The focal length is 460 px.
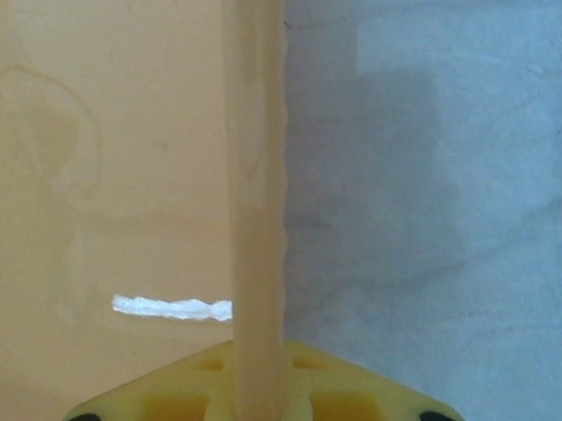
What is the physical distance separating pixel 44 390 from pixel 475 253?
0.154 meters

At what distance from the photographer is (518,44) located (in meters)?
0.122

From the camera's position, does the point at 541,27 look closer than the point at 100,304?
Yes

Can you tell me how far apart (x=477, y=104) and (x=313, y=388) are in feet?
0.306

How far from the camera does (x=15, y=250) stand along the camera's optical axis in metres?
0.154

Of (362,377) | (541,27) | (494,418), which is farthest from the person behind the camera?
(494,418)

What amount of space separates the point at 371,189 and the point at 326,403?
7.8cm

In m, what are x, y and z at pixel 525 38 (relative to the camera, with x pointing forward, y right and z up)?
(0.122, 0.064, 0.045)

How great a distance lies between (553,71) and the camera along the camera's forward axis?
0.122m

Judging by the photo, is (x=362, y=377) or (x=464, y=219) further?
(x=464, y=219)

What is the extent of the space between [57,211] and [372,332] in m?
0.111

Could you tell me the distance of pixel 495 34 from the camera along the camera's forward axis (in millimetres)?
123

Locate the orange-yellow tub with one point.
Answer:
(256, 146)

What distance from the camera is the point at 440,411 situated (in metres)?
0.066

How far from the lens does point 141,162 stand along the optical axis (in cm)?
14.0

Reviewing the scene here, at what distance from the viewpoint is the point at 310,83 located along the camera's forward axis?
5.29 inches

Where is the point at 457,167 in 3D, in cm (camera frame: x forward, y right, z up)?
(13.2, 5.0, 1.2)

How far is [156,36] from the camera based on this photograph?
0.434 ft
